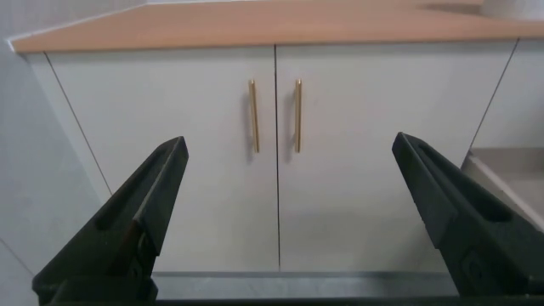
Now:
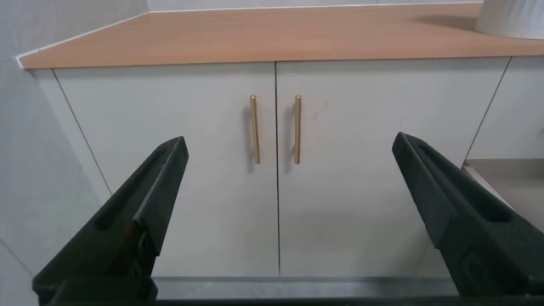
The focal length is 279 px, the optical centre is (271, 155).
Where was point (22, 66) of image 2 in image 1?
[13, 49]
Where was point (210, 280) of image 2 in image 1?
[209, 276]
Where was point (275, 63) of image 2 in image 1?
[275, 46]
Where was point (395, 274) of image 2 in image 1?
[397, 269]
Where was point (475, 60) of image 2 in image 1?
[481, 43]
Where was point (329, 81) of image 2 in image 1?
[330, 65]
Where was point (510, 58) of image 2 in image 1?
[517, 40]
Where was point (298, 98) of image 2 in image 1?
[298, 83]
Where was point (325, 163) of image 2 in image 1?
[326, 152]
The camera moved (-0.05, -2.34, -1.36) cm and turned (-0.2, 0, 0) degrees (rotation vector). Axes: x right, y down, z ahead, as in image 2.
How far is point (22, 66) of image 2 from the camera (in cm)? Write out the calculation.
Same point in image 1: (13, 49)
Lens distortion: small
With the camera's turn undone = (13, 49) rotated by (0.2, 0, 0) degrees = (13, 48)
Disparity in y = 48 − 66 = -18 px
Pixels from centre = 48 − 155 = -107 px
Depth = (focal length × move down − pixels from centre × move ahead) ÷ disparity = (279 × (-2.34) − (-107) × (-1.36)) ÷ (-18) = (-652.86 − 145.52) ÷ (-18) = -798.38 ÷ (-18) = 44.4 cm
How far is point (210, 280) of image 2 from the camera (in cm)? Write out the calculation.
Same point in image 1: (209, 276)
Lens distortion: small
With the camera's turn undone = (209, 276) rotated by (0.2, 0, 0) degrees = (209, 275)
Disparity in y = 275 − 280 = -5 px, too small to triangulate
Estimated depth ≈ 88.6 cm
